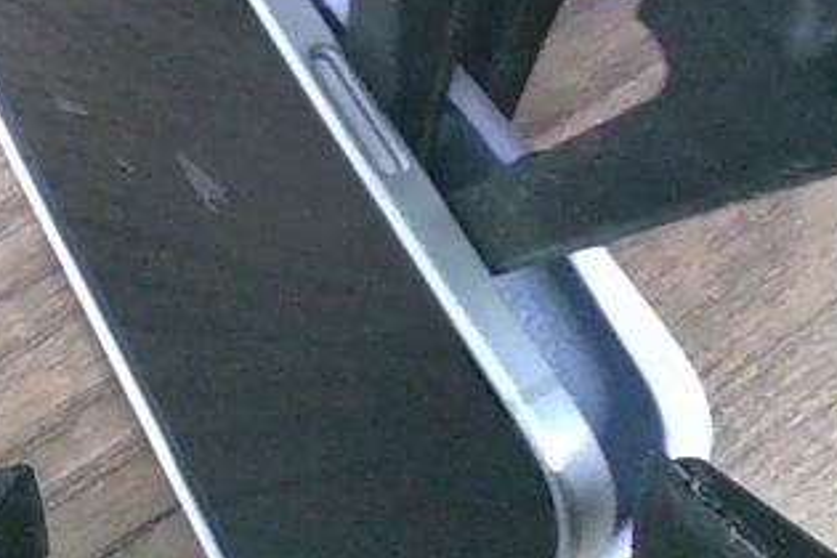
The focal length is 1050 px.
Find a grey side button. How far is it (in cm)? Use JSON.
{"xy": [370, 136], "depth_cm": 11.3}
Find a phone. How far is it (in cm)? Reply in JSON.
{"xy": [389, 471], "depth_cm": 11.8}
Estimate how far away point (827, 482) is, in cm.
15.6
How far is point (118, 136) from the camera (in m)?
0.154
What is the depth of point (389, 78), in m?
0.113
